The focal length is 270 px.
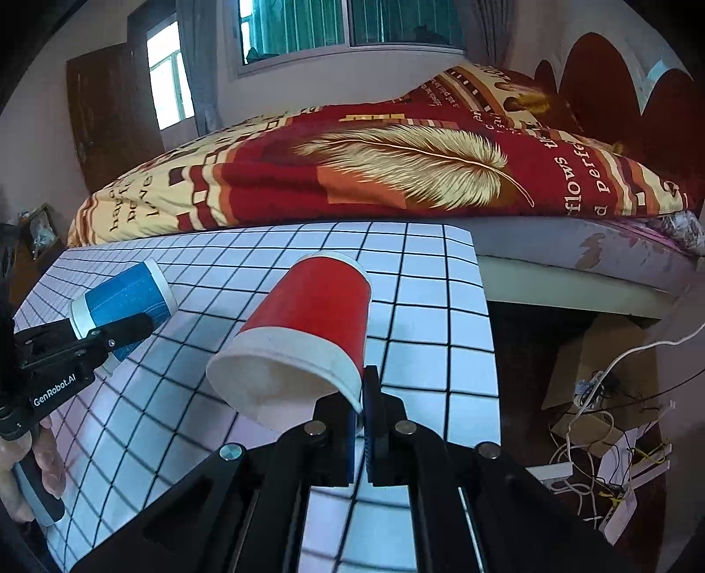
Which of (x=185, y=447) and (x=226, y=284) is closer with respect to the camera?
(x=185, y=447)

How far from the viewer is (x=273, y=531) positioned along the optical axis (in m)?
0.04

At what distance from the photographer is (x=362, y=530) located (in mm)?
107

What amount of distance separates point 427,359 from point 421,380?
0.02 metres

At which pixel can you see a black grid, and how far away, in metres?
(422, 282), 0.245 metres

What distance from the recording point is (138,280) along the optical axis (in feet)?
0.51

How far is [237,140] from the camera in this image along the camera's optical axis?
1.619ft

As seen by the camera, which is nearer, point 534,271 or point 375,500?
point 375,500

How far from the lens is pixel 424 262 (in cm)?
26.7

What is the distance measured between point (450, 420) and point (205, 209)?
0.45 meters

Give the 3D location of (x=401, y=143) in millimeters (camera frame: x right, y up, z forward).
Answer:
(65, 229, 332)

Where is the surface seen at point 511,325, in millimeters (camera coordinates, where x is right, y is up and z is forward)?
(483, -65, 738)

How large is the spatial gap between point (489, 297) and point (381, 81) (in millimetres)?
1589

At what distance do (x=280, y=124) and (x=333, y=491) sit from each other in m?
0.83

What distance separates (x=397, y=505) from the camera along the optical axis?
0.381ft

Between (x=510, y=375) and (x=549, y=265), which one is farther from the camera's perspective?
(x=510, y=375)

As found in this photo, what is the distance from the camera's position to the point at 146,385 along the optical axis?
7.23 inches

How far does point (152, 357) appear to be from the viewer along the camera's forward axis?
0.21 metres
